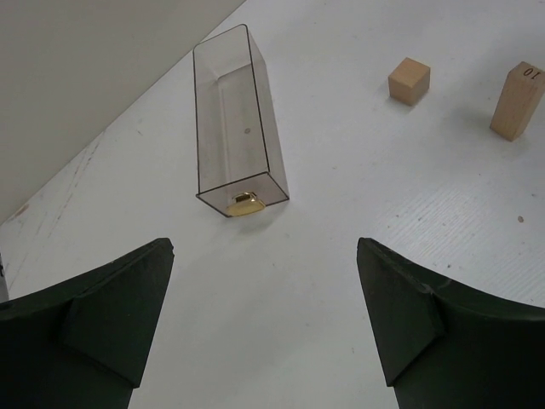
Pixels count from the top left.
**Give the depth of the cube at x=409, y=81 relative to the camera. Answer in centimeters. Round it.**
33

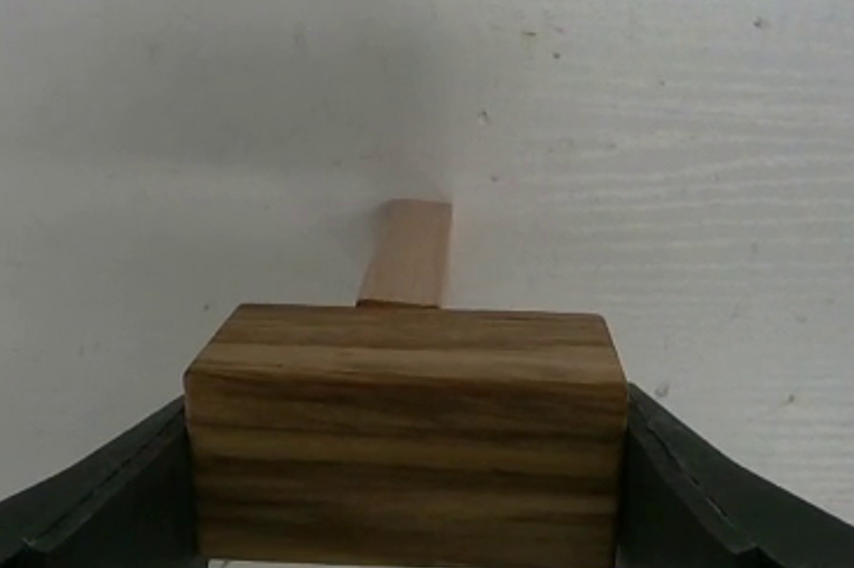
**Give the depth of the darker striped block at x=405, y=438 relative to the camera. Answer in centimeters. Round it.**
12

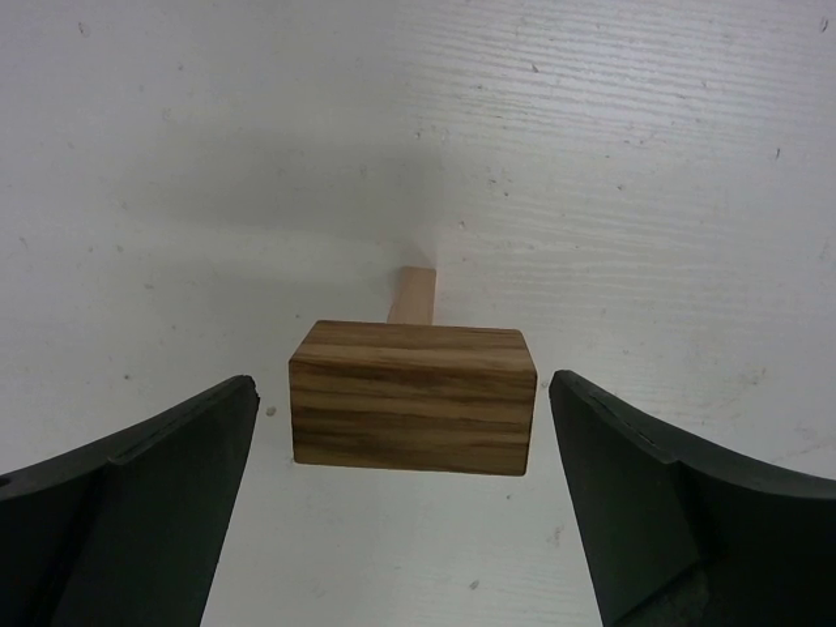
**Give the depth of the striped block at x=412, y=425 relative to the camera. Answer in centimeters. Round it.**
13

